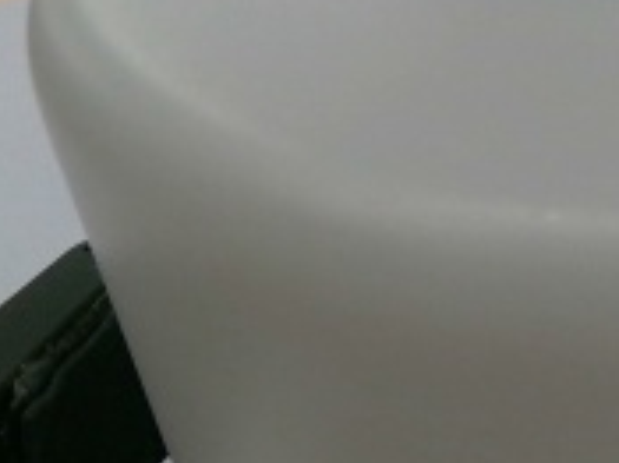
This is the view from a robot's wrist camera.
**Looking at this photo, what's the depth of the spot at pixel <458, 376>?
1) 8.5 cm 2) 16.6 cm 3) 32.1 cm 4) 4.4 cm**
4

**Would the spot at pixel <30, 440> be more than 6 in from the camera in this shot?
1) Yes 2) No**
2

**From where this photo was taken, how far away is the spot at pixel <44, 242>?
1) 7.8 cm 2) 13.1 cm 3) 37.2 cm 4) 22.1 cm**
4

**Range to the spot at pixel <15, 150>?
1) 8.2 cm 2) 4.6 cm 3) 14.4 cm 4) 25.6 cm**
4

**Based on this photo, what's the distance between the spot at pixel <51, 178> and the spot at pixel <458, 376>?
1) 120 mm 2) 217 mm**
2

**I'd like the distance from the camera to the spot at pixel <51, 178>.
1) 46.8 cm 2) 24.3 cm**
2

